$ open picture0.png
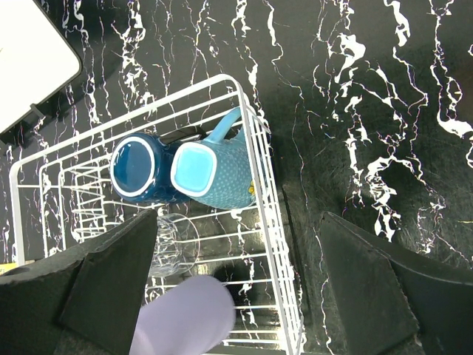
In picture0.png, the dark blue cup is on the left.
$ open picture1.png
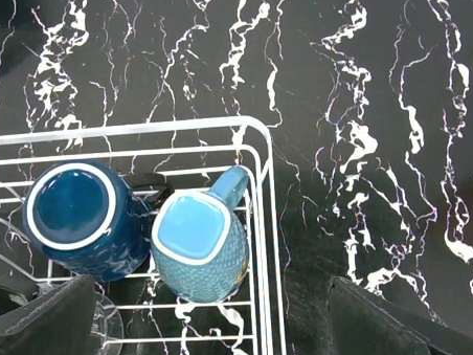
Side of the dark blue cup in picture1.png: left.
